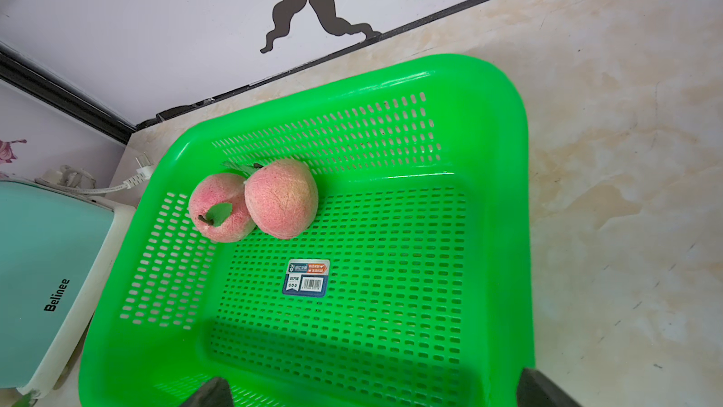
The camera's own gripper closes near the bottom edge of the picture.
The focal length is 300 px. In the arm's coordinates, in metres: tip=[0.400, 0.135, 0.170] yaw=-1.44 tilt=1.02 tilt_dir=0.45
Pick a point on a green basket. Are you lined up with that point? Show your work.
Green basket: at (373, 376)
Spot straight below the gripper: (470, 391)
Error right in the picture ≈ -0.078 m
Error up in the picture ≈ 0.009 m
Picture right, in the arm's axes = (cos(yaw), sin(yaw)) = (cos(-1.44), sin(-1.44)) = (0.130, -0.991)
Picture up, in the arm's axes = (-sin(yaw), cos(yaw)) = (0.991, 0.130)
Move = error right × picture right + error up × picture up = -0.078 × (0.130, -0.991) + 0.009 × (0.991, 0.130) = (-0.001, 0.078) m
Target = tip + move = (0.400, 0.135) + (-0.001, 0.078) = (0.399, 0.213) m
Distance to move = √((-0.001)² + 0.078²) = 0.078 m
Lined up (within 0.02 m)? 0.078 ≥ 0.02, so no
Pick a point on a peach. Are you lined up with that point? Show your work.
Peach: at (219, 189)
Spot straight below the gripper: (470, 391)
Error right in the picture ≈ -0.226 m
Error up in the picture ≈ 0.176 m
Picture right, in the arm's axes = (cos(yaw), sin(yaw)) = (cos(-1.44), sin(-1.44)) = (0.130, -0.991)
Picture up, in the arm's axes = (-sin(yaw), cos(yaw)) = (0.991, 0.130)
Move = error right × picture right + error up × picture up = -0.226 × (0.130, -0.991) + 0.176 × (0.991, 0.130) = (0.145, 0.247) m
Target = tip + move = (0.400, 0.135) + (0.145, 0.247) = (0.545, 0.382) m
Distance to move = √(0.145² + 0.247²) = 0.286 m
Lined up (within 0.02 m)? 0.286 ≥ 0.02, so no
